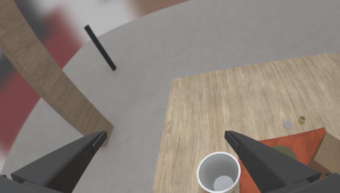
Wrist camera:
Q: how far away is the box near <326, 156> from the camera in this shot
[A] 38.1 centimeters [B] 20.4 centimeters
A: [B]
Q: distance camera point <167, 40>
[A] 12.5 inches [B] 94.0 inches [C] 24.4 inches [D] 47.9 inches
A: [B]
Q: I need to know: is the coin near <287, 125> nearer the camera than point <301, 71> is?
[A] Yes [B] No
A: [A]
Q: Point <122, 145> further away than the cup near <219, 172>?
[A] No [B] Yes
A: [B]
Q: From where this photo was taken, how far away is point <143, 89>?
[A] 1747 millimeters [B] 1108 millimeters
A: [A]
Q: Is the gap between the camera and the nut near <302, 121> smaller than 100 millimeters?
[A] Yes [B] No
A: [B]
